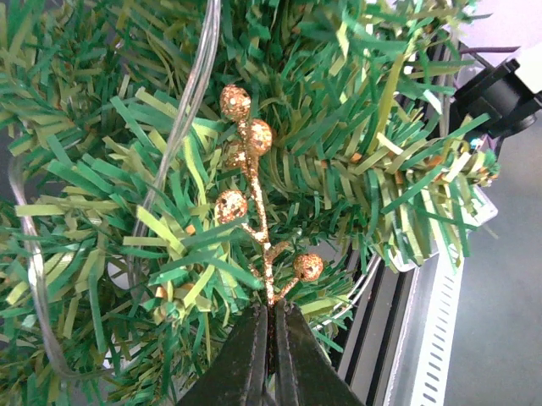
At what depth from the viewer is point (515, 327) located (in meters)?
0.43

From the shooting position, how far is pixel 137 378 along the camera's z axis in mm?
139

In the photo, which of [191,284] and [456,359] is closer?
[191,284]

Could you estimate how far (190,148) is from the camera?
0.07m

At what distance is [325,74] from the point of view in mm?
71

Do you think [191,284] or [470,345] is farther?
[470,345]

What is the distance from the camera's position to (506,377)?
0.39m

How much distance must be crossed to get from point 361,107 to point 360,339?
32.2 centimetres

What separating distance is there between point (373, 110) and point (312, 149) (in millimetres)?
18

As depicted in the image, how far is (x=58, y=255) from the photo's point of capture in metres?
0.07

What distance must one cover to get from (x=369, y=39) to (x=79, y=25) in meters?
0.10

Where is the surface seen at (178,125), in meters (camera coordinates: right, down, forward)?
(-0.020, -0.017, 0.072)

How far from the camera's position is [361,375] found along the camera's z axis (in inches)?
12.94

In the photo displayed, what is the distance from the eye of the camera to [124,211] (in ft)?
0.23

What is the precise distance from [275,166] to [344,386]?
5.7cm

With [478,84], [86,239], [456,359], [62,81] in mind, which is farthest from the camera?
[478,84]

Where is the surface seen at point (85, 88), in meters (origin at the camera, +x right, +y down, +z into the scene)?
(-0.062, -0.039, 0.110)
